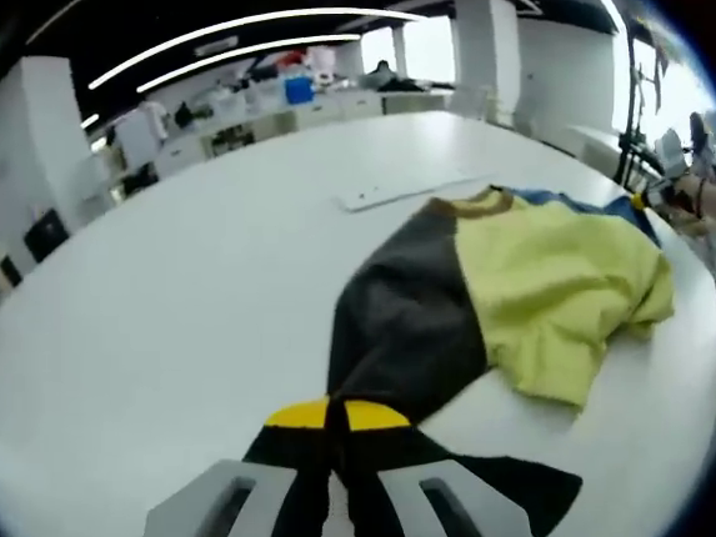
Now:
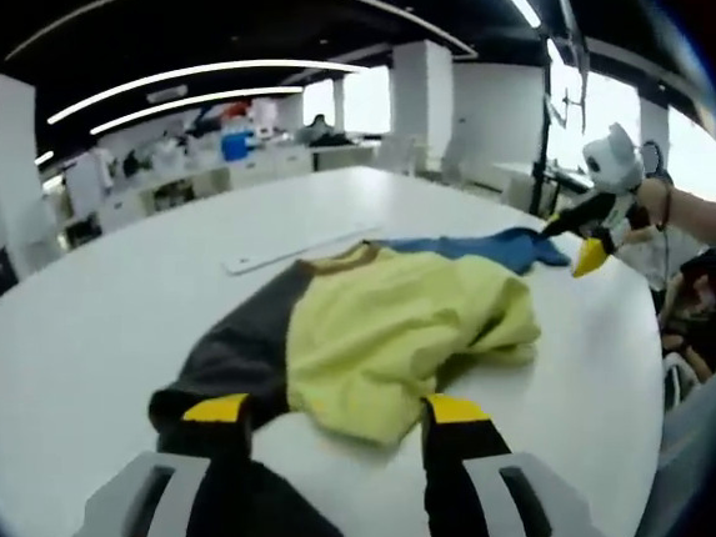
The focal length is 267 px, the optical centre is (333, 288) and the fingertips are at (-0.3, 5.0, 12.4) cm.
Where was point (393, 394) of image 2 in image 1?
[585, 356]
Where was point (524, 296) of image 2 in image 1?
[667, 273]
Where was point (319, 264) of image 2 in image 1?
[457, 205]
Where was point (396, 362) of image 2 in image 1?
[584, 322]
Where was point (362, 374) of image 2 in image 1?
[554, 328]
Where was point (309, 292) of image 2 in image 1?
[461, 234]
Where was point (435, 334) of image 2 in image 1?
[610, 297]
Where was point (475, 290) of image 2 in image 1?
[635, 258]
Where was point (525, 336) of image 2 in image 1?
[662, 315]
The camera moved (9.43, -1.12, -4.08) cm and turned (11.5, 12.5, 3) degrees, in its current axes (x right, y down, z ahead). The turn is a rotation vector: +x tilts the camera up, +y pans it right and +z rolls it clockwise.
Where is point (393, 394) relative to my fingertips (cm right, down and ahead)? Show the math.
In image 1: (585, 356)
Lens distortion: too large to triangulate
Depth ≈ 17.5 cm
Right of the camera ≈ 4.3 cm
Down from the camera ≈ 7.6 cm
From the fingertips = (right, down, depth) - fingertips = (4.3, 7.6, 17.5) - (-0.3, 5.0, 12.4) = (4.6, 2.6, 5.1) cm
Would closing now pinch that exact spot? no
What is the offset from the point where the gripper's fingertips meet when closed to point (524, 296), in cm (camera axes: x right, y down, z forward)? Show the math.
In image 1: (667, 273)
Lens distortion: too large to triangulate
Depth ≈ 17.3 cm
Right of the camera ≈ 15.2 cm
Down from the camera ≈ 0.7 cm
From the fingertips = (right, down, depth) - fingertips = (15.2, 0.7, 17.3) - (-0.3, 5.0, 12.4) = (15.5, -4.3, 4.9) cm
Would closing now pinch that exact spot? no
